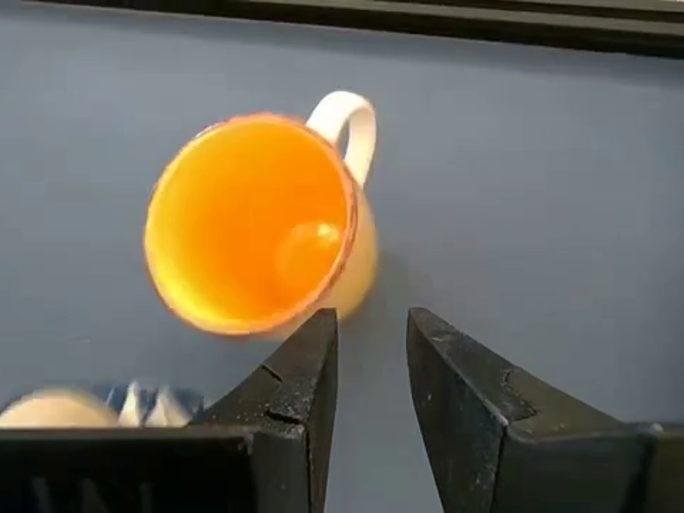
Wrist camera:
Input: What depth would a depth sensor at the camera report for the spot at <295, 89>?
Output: 31.8 centimetres.
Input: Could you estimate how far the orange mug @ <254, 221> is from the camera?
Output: 23.0 centimetres.
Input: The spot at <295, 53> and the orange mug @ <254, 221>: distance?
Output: 15.6 centimetres.
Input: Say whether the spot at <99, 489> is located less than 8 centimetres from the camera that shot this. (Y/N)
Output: Y.
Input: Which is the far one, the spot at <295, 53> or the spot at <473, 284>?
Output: The spot at <295, 53>.
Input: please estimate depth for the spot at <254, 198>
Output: 22.2 centimetres.
